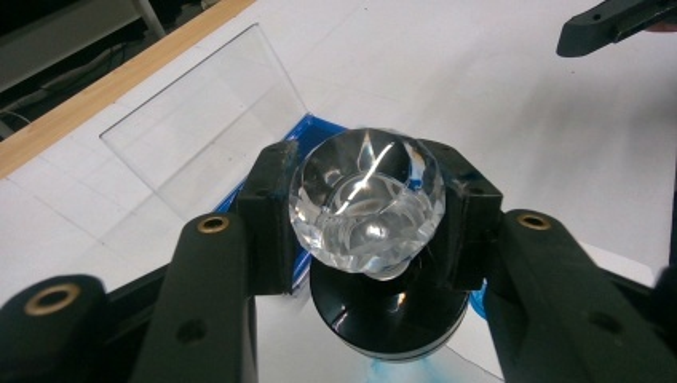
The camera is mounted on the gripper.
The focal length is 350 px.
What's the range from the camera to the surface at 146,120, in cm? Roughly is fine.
21 cm
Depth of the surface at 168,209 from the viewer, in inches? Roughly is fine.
11 in
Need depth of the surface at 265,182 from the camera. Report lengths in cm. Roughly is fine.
9 cm
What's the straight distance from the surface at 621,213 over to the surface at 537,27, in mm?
247 mm
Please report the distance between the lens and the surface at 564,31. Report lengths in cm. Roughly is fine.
16 cm
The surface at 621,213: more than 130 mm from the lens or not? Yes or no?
Yes
